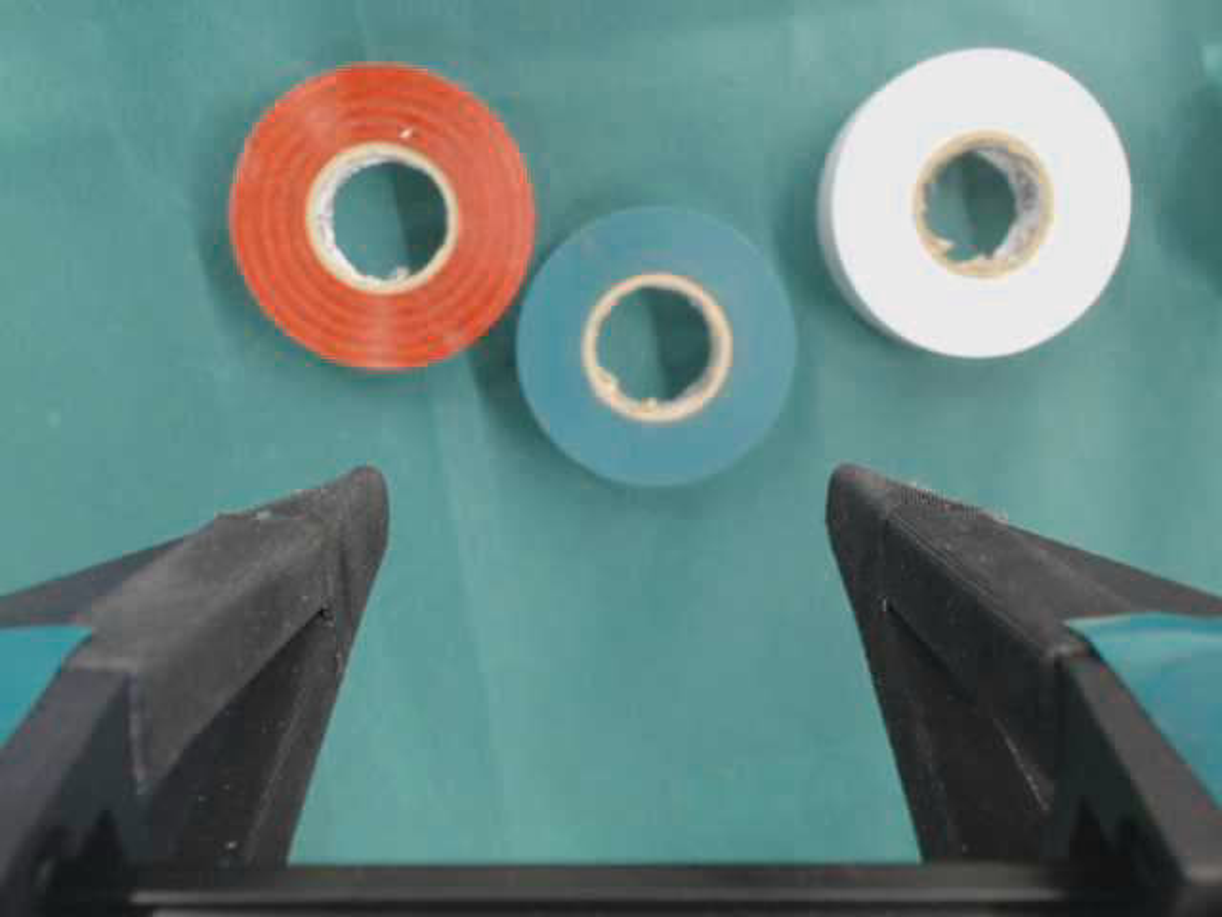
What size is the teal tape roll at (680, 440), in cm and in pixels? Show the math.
True span ≈ 7.0 cm
Edges: (518, 346), (795, 346)
Span in pixels = 795 - 518 = 277 px
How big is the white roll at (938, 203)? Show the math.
True span ≈ 7.9 cm
Edges: (818, 203), (1129, 203)
Span in pixels = 1129 - 818 = 311 px
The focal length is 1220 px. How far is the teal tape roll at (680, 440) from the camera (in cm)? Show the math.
Depth = focal length * true span / span in pixels = 1220 * 7.0 / 277 = 30.8 cm
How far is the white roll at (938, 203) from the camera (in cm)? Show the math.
Depth = focal length * true span / span in pixels = 1220 * 7.9 / 311 = 31.0 cm
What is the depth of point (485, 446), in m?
0.33
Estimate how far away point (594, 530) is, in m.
0.33
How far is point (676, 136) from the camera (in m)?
0.32
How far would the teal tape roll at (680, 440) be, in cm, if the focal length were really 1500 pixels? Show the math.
Depth = focal length * true span / span in pixels = 1500 * 7.0 / 277 = 37.9 cm
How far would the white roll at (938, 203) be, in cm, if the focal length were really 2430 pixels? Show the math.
Depth = focal length * true span / span in pixels = 2430 * 7.9 / 311 = 61.7 cm
